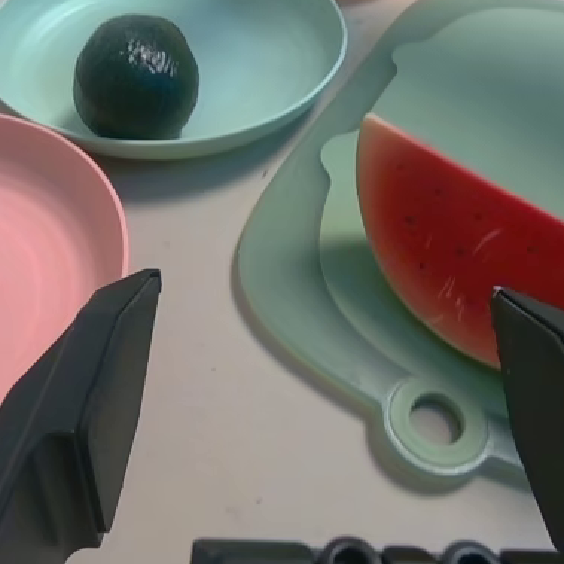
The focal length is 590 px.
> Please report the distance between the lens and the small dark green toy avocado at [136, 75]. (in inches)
Approximately 10.2 in.
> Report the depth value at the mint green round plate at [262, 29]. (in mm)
Approximately 353 mm.
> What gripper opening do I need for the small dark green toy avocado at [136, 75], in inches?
Approximately 2.2 in.
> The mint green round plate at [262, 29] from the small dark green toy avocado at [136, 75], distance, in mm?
Approximately 123 mm.
